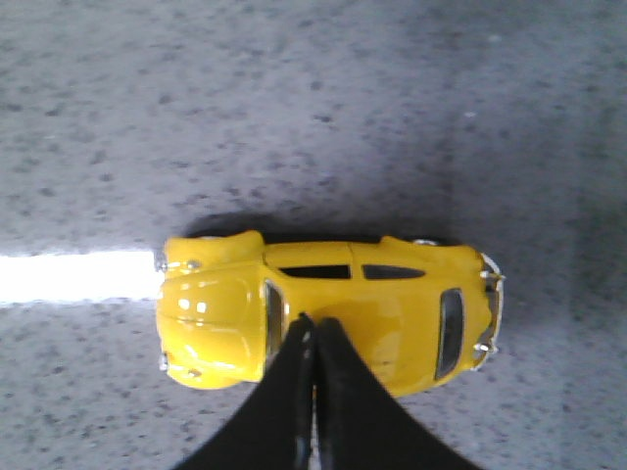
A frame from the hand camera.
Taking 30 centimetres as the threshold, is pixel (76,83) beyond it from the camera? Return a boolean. false
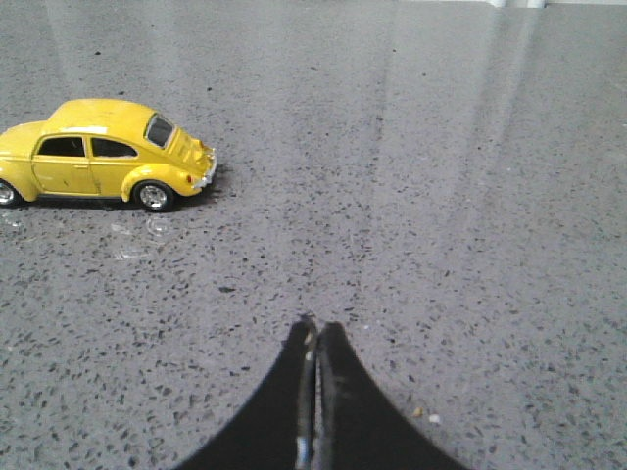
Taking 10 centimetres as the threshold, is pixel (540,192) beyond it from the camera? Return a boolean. true
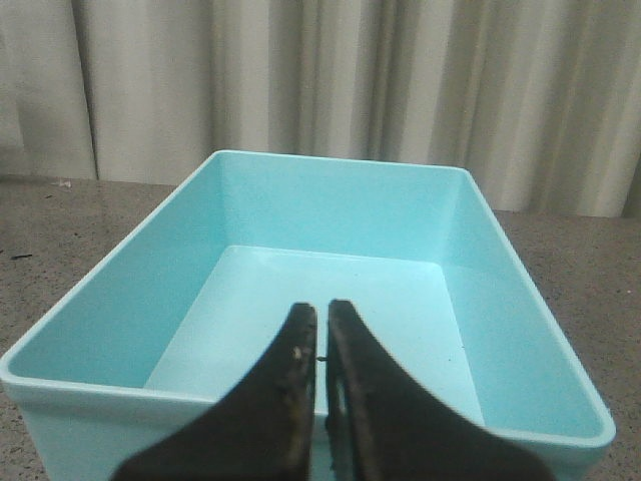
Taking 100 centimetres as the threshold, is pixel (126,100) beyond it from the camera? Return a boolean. false
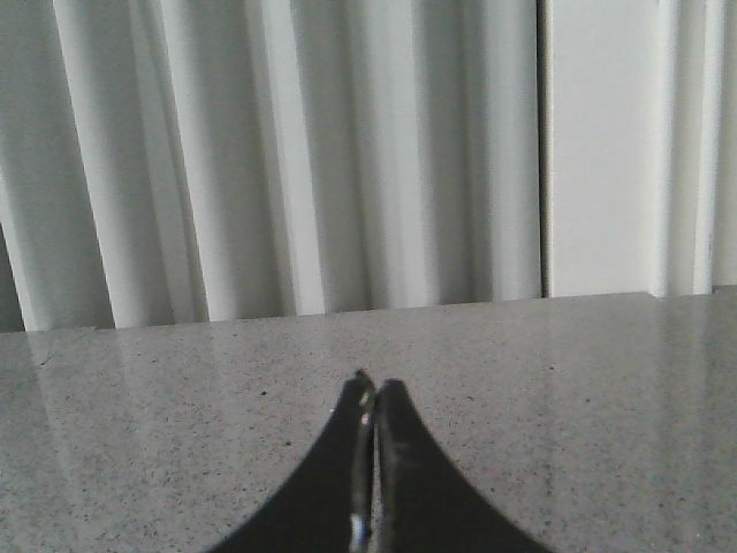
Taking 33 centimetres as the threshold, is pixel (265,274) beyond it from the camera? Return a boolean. true
